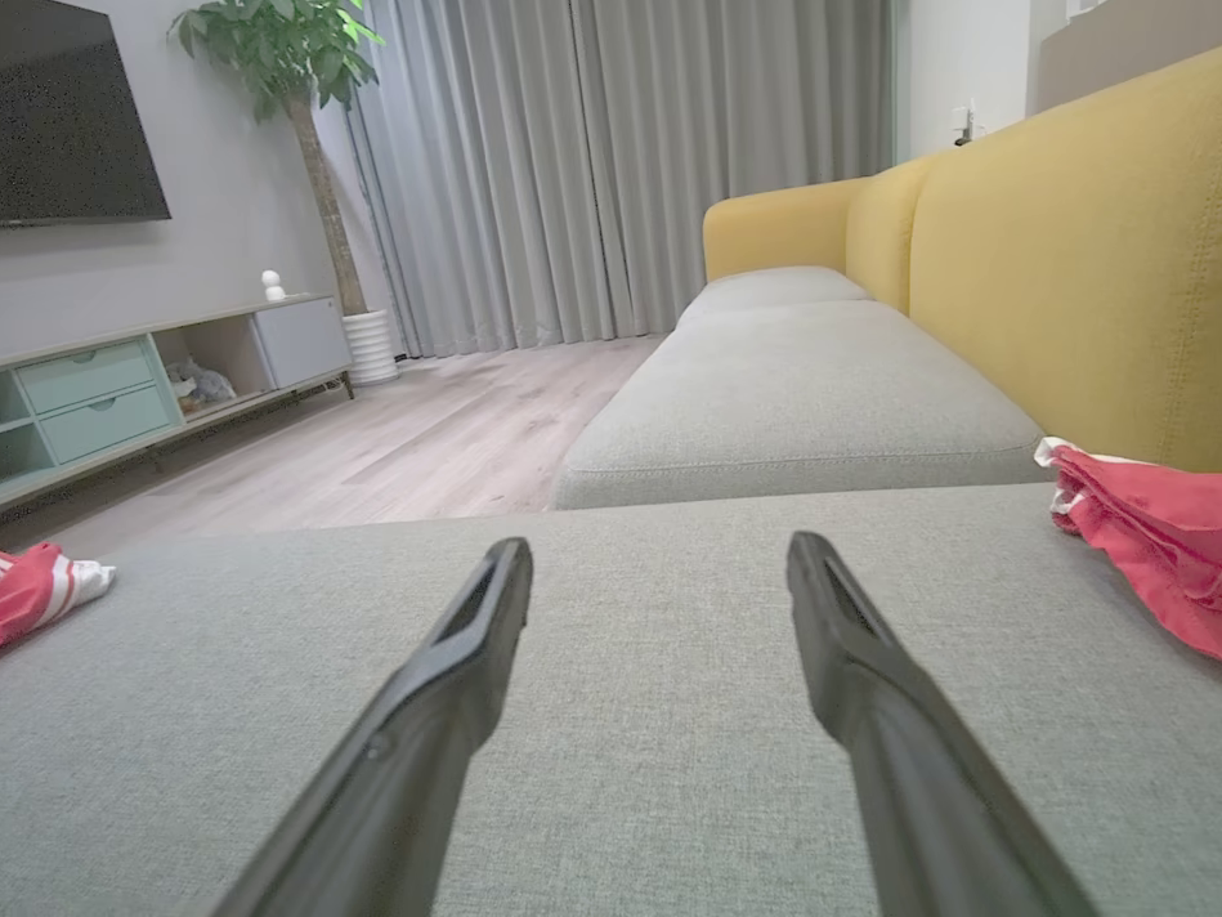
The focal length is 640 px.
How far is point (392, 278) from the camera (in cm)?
399.0
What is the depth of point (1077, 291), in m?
0.658
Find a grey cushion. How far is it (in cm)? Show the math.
Pixel: (808, 397)
Opposite edges: (601, 411), (995, 388)
Apparent span = √((995 − 601)² + (411 − 388)²) = 395 px
Physical span ≈ 50.1 cm
Depth = focal length × physical span ÷ apparent span = 640 × 50.1 ÷ 395 = 81.2 cm
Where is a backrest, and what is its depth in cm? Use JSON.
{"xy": [1191, 271], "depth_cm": 50.3}
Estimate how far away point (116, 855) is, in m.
0.240
